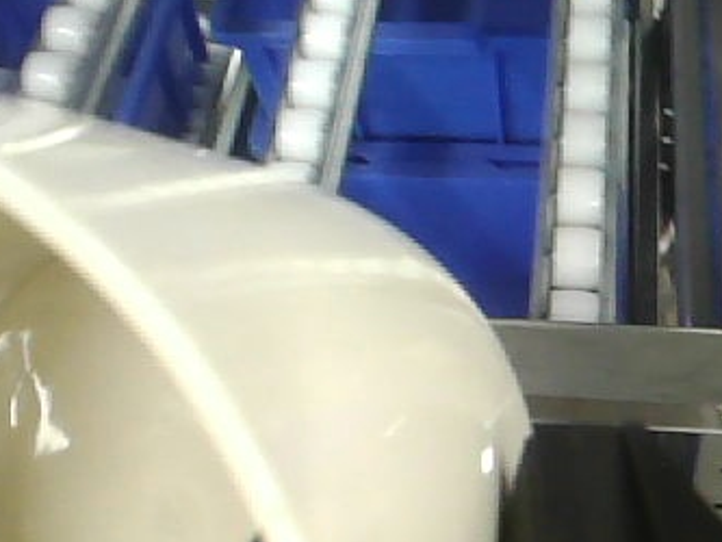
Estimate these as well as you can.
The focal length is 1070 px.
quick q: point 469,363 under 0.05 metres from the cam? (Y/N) N
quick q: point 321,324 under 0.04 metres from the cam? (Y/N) N
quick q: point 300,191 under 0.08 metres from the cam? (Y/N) N
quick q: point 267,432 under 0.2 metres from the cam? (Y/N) Y
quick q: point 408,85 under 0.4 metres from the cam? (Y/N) N
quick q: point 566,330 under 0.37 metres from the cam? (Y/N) N
